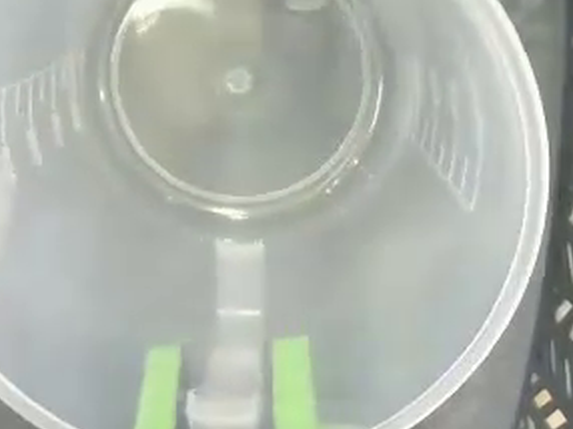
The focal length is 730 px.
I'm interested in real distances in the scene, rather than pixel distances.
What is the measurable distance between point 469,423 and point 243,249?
0.12 meters

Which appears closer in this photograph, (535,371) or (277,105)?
(277,105)

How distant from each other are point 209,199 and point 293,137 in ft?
0.10

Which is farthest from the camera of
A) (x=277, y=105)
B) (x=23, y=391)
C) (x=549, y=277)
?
(x=549, y=277)

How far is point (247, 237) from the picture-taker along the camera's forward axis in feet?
0.64

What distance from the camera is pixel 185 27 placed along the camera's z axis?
187 mm

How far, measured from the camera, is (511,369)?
0.802 feet

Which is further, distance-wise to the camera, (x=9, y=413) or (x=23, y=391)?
(x=9, y=413)

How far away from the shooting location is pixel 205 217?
199 mm

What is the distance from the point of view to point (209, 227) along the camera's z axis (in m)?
0.20

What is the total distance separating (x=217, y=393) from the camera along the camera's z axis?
0.13 meters

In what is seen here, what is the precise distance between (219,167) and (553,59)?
10.6 centimetres

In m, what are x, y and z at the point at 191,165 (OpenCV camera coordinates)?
(-0.026, -0.014, 0.200)

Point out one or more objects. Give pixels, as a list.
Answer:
- clear measuring beaker (221, 121)

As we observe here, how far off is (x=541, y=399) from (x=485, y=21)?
0.18 m

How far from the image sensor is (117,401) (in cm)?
11.6

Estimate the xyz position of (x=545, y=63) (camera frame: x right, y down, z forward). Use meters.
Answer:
(0.080, -0.044, 0.209)

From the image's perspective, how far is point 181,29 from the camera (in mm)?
187
